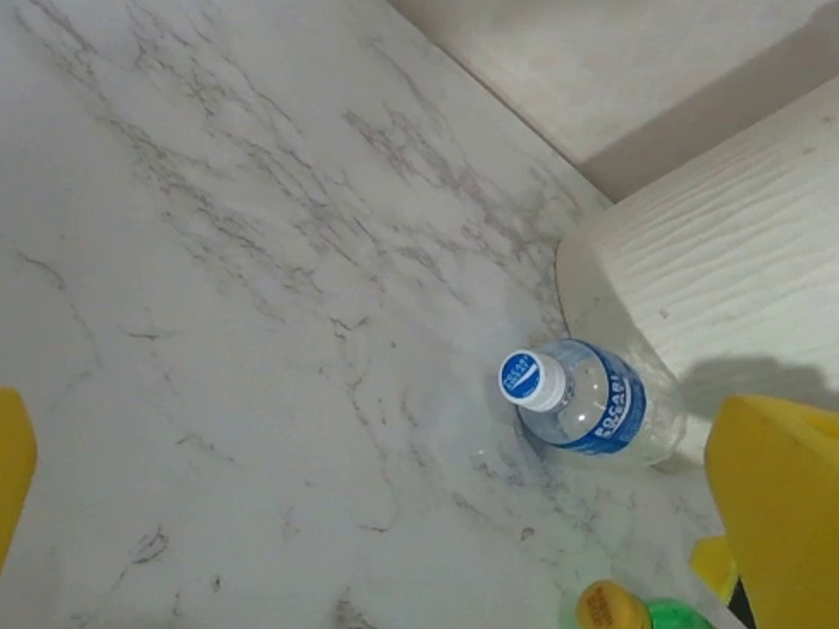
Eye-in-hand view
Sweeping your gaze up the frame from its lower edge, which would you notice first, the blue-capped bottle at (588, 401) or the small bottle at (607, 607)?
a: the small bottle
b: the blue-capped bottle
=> a: the small bottle
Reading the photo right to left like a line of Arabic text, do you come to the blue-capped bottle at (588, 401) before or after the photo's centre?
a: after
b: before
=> b: before
